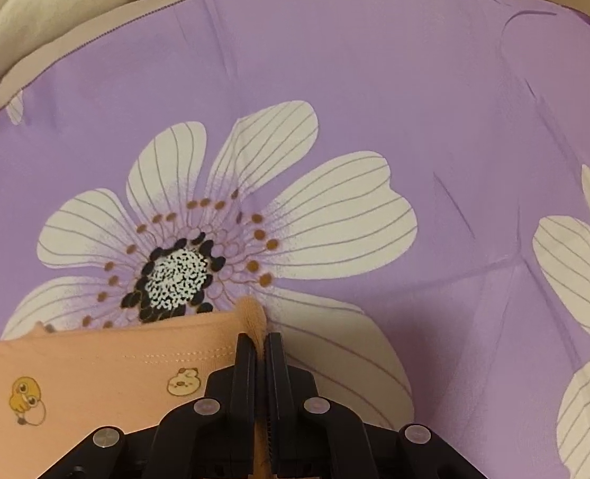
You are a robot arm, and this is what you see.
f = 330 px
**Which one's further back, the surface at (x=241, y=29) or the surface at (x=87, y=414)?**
The surface at (x=241, y=29).

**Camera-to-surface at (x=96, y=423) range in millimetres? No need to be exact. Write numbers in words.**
Ninety-eight millimetres.

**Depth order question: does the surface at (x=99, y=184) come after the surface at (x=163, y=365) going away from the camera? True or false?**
True.

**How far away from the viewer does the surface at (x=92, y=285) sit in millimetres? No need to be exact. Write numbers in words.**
One hundred forty-nine millimetres.

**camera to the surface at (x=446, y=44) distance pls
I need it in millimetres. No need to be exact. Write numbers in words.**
Two hundred twenty-three millimetres.

